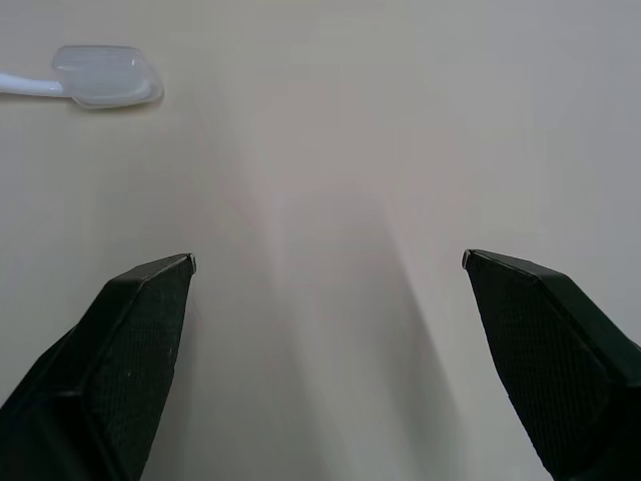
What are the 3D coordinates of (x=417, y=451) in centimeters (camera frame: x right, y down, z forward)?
(2.9, 5.9, 10.9)

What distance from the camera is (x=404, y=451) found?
0.358 ft

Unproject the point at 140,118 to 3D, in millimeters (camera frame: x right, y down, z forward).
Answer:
(-69, -48, 156)

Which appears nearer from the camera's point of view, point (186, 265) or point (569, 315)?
point (569, 315)

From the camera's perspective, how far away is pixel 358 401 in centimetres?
11.5

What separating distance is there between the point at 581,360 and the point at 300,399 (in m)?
0.075

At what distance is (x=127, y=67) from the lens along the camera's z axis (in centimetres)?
16.7

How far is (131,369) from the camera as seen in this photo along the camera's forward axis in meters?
0.065

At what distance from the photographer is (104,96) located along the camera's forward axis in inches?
6.28

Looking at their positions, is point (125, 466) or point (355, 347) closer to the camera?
point (125, 466)

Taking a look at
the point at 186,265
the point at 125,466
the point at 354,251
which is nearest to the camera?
the point at 125,466

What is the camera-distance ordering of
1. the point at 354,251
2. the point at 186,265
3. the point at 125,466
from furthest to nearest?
the point at 354,251 > the point at 186,265 > the point at 125,466

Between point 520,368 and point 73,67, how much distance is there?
0.193 metres

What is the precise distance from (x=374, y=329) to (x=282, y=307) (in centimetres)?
3.0

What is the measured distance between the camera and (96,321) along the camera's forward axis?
63 mm

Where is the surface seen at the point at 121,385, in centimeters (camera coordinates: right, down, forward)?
(-3.1, 2.3, 6.2)

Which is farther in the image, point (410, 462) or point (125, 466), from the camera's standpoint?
point (410, 462)

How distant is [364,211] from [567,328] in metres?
0.087

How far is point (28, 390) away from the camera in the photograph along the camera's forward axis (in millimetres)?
55

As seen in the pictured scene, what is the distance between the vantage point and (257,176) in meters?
0.148

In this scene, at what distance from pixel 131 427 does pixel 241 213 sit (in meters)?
0.086

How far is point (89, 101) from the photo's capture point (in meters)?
0.158
